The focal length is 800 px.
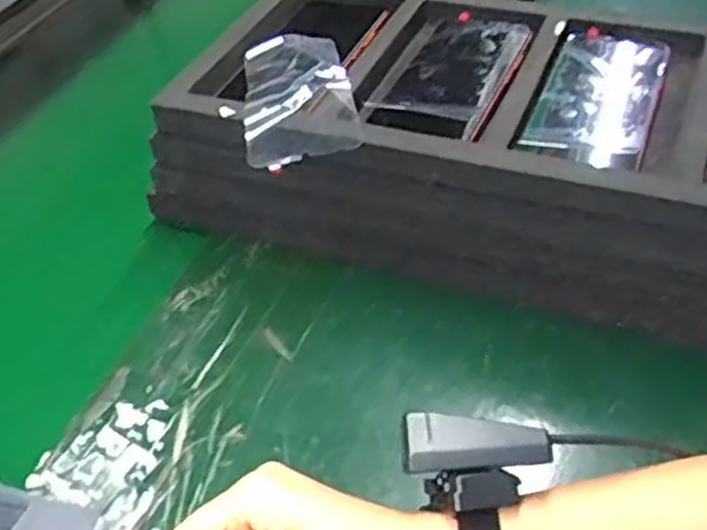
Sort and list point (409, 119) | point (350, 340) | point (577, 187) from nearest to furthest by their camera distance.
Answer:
point (577, 187)
point (409, 119)
point (350, 340)

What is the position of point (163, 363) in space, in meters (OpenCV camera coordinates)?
(-0.131, 0.068, 0.561)

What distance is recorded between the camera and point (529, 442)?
0.377m

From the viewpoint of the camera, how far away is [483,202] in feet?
1.681

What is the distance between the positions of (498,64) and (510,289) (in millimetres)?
167

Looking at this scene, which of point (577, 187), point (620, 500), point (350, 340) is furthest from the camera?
point (350, 340)

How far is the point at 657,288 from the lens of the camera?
510 millimetres

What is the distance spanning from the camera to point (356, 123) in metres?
0.531

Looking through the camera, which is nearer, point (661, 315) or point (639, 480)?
point (639, 480)

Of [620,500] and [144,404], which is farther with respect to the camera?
[144,404]

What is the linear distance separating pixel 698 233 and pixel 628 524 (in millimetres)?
181

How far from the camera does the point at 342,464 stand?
1.612 ft

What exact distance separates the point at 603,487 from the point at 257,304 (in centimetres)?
29.2

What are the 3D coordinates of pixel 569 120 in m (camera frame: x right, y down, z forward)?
(0.146, -0.098, 0.540)

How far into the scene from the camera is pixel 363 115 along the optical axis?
538mm

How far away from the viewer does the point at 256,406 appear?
0.527 metres

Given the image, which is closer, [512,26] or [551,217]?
[551,217]

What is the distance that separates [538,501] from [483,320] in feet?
0.741

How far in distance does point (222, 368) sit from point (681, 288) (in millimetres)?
303

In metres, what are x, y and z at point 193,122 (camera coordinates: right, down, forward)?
(-0.113, -0.100, 0.571)

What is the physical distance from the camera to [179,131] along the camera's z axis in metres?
0.583

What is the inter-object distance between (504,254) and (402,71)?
157 millimetres

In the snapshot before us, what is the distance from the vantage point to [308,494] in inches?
14.68
